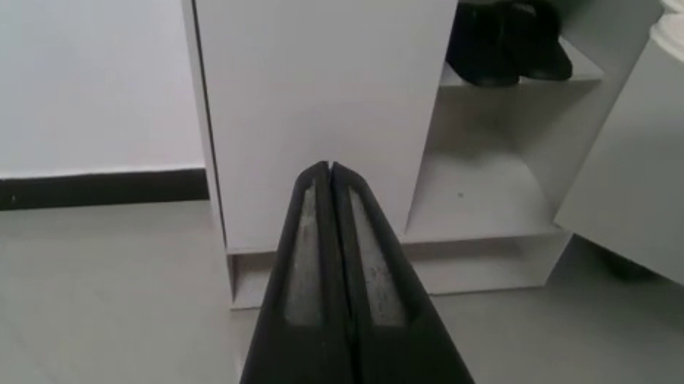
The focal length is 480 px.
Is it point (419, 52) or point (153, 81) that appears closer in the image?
point (419, 52)

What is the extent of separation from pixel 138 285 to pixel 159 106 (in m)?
0.258

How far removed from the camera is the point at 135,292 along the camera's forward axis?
644 mm

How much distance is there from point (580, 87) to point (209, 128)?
437 mm

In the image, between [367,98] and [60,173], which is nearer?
[367,98]

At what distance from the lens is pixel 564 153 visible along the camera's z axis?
0.631 m

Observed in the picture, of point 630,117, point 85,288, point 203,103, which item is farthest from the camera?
point 85,288

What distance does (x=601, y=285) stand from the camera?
0.743m

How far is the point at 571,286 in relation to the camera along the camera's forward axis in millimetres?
737

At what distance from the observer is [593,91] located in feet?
1.892

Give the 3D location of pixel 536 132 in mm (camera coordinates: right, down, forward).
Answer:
(265, -82, 695)

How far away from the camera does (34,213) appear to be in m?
0.731

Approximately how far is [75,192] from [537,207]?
68.4cm

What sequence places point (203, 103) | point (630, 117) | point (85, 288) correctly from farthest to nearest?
point (85, 288)
point (630, 117)
point (203, 103)

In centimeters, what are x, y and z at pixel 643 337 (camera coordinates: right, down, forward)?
(40.1, 19.6, 68.5)

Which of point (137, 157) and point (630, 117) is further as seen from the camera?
point (137, 157)

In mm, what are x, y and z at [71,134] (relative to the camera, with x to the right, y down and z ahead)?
(-400, -86, 671)

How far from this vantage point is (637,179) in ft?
1.794

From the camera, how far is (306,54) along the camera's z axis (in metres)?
0.407

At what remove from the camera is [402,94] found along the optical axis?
0.456 m

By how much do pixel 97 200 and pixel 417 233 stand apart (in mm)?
506

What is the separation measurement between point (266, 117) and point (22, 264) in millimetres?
491

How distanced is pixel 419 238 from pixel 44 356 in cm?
49.3
